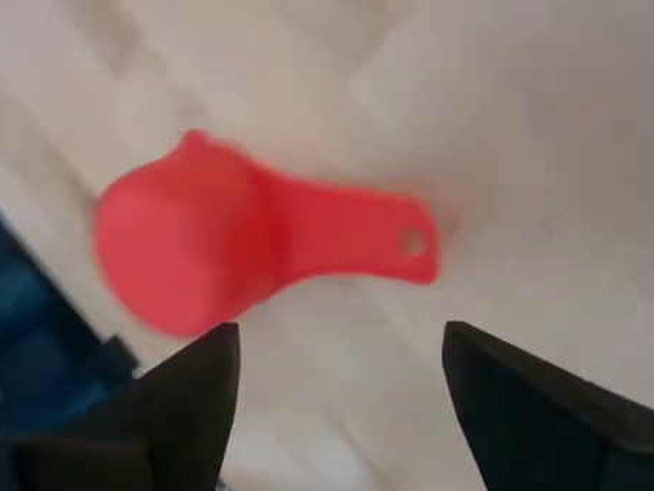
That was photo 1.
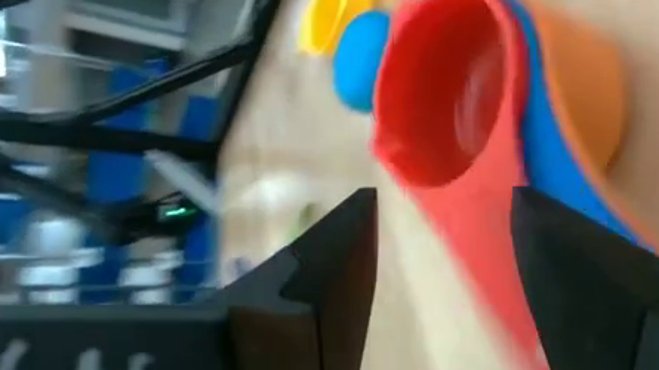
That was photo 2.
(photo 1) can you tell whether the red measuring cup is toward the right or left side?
Left.
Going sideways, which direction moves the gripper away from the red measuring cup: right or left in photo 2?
Left.
